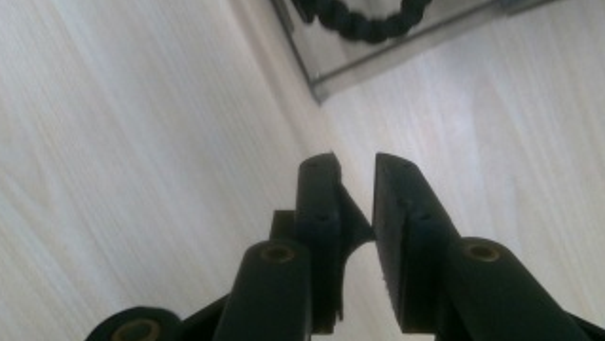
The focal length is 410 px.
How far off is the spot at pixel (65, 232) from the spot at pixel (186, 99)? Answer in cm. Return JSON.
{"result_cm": 8.4}
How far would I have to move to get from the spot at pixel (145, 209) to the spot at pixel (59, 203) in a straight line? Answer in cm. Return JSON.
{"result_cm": 3.7}
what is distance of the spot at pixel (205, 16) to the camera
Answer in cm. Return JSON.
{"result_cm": 16.7}
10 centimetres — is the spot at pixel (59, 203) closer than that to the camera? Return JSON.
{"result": false}
